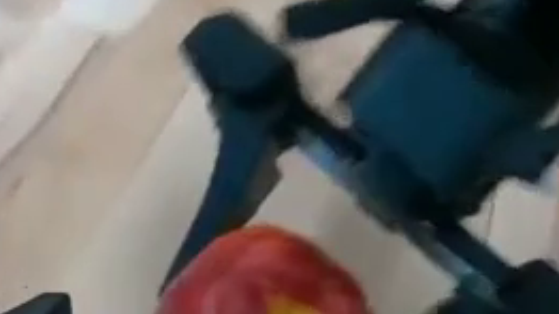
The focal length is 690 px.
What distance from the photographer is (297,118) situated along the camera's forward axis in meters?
0.261

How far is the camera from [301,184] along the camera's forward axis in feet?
1.157

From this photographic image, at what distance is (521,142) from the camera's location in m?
0.204

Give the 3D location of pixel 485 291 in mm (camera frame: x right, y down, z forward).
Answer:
(70, 46, 234)

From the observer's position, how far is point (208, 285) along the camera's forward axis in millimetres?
226

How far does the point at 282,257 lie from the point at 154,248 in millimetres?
103

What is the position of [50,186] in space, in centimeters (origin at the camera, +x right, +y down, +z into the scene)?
(-10.7, 1.4, 32.0)

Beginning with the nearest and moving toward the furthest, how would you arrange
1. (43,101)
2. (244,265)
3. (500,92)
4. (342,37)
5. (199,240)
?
(500,92) → (244,265) → (199,240) → (43,101) → (342,37)

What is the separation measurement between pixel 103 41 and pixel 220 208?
16.6 centimetres

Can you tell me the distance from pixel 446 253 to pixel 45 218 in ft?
0.582

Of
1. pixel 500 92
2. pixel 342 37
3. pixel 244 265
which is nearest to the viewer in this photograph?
pixel 500 92

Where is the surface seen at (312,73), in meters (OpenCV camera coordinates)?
(0.019, -0.047, 0.403)

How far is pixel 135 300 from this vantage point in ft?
0.974

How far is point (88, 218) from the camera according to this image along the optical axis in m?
0.315

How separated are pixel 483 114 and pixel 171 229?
0.555 feet

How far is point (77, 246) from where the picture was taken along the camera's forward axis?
306 millimetres

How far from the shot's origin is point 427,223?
25.1cm

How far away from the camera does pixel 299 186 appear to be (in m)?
0.351

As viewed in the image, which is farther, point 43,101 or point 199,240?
point 43,101

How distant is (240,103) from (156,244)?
98mm

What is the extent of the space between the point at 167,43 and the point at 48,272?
0.499 feet

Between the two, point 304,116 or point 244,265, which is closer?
point 244,265

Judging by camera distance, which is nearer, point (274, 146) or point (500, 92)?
point (500, 92)
